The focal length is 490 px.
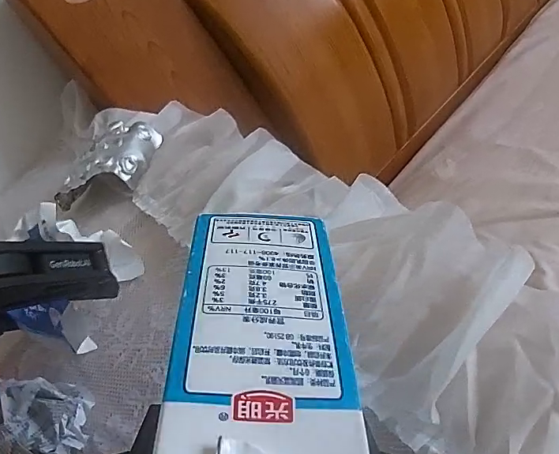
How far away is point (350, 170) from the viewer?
638 millimetres

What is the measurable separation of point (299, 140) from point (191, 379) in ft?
1.648

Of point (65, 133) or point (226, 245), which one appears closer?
point (226, 245)

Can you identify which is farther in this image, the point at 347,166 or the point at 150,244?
the point at 347,166

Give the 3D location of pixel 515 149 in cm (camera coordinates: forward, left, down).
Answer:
(65.8, -34.8, -12.4)

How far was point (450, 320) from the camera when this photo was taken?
188 mm

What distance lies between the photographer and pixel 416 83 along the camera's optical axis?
2.190 feet

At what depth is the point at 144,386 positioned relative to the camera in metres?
0.249

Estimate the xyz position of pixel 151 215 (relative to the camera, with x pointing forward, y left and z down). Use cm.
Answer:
(33.8, 9.1, -1.0)

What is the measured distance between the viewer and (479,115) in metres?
0.728

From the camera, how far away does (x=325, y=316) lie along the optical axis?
11.3 cm

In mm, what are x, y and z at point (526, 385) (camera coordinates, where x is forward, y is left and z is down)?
(166, -98, 59)

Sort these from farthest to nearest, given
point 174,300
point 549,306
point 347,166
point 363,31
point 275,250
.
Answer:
point 347,166
point 363,31
point 174,300
point 549,306
point 275,250

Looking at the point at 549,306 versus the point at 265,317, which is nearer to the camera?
the point at 265,317

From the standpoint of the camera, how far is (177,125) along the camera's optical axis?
1.302ft

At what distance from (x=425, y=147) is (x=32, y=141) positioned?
0.556 m

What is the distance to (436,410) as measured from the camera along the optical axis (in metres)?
0.177

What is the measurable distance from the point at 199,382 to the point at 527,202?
0.612m

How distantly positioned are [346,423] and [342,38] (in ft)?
1.811

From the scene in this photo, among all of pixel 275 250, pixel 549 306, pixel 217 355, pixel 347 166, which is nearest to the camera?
pixel 217 355

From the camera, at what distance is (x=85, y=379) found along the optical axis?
0.881ft

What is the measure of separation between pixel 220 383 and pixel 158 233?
24.4cm

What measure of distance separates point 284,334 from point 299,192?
19.1cm
